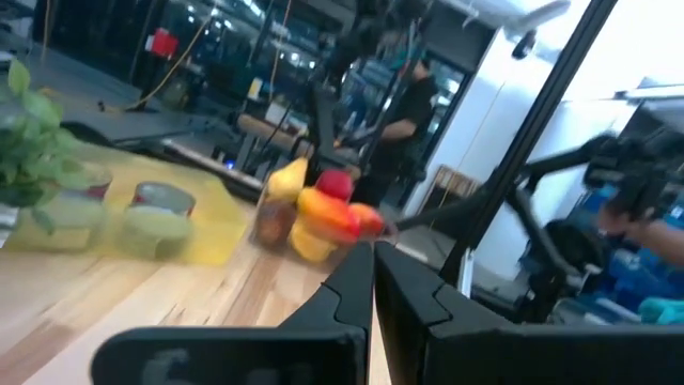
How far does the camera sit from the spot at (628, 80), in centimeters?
334.0 centimeters
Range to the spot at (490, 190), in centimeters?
75.1 centimeters
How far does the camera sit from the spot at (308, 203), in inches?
22.7 inches
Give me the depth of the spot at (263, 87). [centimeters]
455.9 centimeters
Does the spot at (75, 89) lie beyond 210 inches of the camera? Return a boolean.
False
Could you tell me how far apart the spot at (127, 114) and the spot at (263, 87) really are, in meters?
1.627 meters
